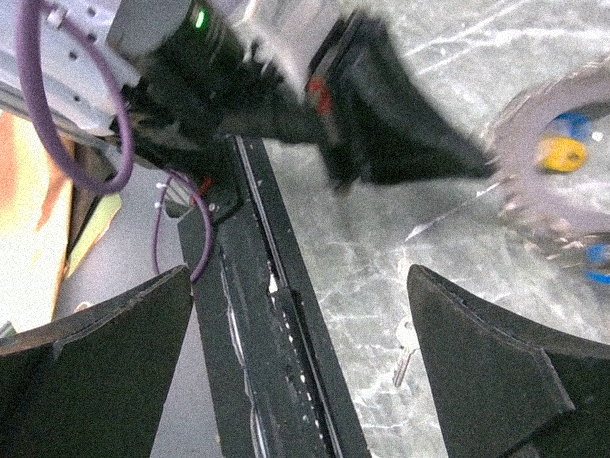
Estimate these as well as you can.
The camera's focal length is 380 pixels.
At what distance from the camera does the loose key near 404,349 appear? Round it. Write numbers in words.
thirty centimetres
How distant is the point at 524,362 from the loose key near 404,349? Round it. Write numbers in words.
twenty-four centimetres
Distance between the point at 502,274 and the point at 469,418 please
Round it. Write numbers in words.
twenty centimetres
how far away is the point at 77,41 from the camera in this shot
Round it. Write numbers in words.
twenty-five centimetres
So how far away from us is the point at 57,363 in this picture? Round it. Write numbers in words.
seven centimetres
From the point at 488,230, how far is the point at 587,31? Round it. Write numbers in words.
seventeen centimetres
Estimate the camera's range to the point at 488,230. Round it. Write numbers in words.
twenty-eight centimetres
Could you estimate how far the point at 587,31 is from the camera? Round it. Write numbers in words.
twenty-eight centimetres
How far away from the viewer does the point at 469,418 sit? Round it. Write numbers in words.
nine centimetres
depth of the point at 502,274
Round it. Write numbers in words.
twenty-seven centimetres
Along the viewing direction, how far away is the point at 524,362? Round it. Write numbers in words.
seven centimetres
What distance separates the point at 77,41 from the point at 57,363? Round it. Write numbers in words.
twenty-five centimetres
